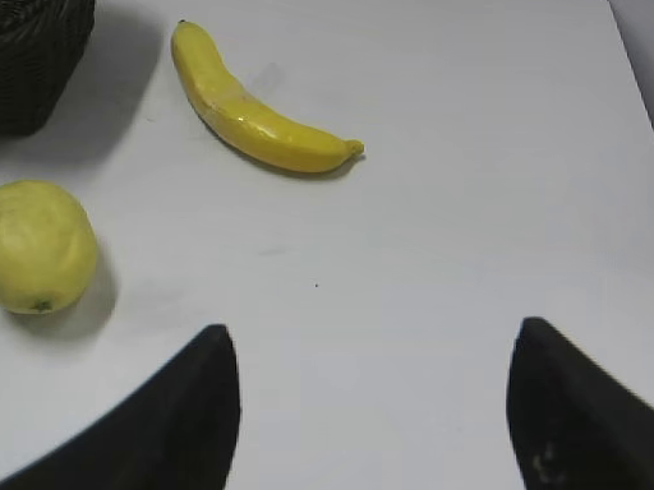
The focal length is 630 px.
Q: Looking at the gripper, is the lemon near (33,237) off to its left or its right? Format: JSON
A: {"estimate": "left"}
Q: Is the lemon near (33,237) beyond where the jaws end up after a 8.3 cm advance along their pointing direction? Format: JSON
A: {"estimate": true}
